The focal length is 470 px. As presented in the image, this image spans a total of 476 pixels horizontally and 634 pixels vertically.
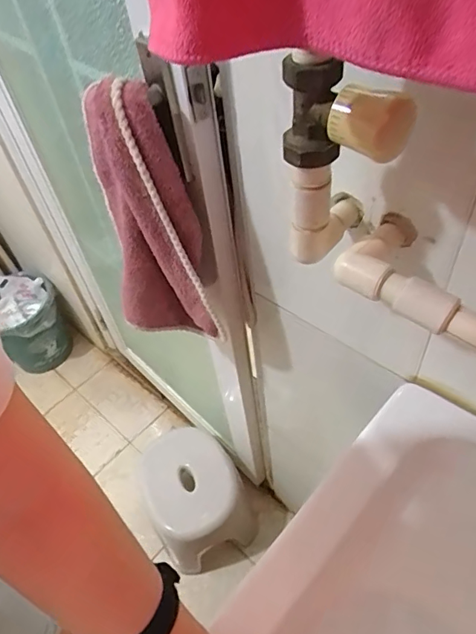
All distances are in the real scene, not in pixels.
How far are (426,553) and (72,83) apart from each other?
732 millimetres

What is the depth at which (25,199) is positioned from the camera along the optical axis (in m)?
1.189

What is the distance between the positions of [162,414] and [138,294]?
0.903m

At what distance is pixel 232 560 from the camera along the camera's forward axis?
1.141m

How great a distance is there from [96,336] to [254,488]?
73.3cm

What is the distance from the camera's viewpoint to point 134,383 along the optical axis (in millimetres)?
1545

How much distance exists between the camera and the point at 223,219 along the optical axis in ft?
2.027

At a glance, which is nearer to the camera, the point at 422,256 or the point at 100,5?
the point at 422,256

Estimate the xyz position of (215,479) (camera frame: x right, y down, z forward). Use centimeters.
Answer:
(-5.2, 38.2, 111.1)

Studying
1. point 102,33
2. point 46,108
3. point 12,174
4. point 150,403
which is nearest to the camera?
point 102,33

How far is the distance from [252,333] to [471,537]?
42.0 centimetres

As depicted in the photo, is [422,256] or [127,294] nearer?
[422,256]

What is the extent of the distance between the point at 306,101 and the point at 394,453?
348 millimetres

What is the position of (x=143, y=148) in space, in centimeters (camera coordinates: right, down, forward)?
(-9.8, -17.5, 49.0)

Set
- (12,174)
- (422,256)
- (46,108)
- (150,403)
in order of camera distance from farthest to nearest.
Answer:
(150,403)
(12,174)
(46,108)
(422,256)

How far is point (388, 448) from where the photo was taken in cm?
48.0

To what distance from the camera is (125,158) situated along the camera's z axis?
0.495 m

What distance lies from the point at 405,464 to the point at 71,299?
1230mm

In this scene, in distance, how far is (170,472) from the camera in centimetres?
115.7

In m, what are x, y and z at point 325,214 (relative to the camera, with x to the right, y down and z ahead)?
(0.074, -0.086, 0.395)

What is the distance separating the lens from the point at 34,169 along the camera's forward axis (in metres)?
1.063

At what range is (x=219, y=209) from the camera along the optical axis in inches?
23.80

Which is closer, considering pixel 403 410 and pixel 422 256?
pixel 422 256
